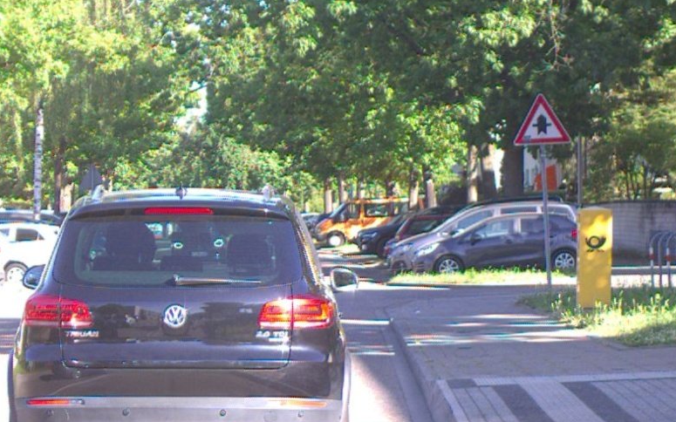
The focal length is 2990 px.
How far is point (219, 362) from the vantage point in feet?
49.3

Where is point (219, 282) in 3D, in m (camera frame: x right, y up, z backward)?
(-0.60, -0.36, -15.06)

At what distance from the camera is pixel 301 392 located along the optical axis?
49.5 feet

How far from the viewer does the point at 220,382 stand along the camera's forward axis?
15.0 metres

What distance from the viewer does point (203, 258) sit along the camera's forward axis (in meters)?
15.1

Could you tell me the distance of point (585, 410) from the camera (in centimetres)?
2005

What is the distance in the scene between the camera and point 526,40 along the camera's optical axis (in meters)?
67.9

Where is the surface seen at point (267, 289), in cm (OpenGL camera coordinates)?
(-36, -39, -1510)

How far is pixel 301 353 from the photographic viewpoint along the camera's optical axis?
15.1 m

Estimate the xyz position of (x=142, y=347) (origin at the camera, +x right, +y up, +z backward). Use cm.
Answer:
(-98, -68, -1497)

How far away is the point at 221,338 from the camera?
15.1m

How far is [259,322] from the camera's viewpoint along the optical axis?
15.1 m
